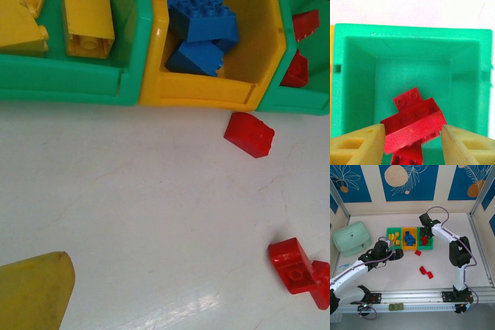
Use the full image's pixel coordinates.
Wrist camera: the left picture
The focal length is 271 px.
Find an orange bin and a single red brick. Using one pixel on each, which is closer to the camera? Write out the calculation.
Orange bin: pixel (189, 93), depth ≈ 22.4 cm
Single red brick: pixel (250, 133), depth ≈ 27.8 cm
Compare the depths: 22.4 < 27.8
Answer: orange bin
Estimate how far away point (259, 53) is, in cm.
24.8
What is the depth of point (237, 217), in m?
0.278
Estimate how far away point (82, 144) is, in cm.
21.3
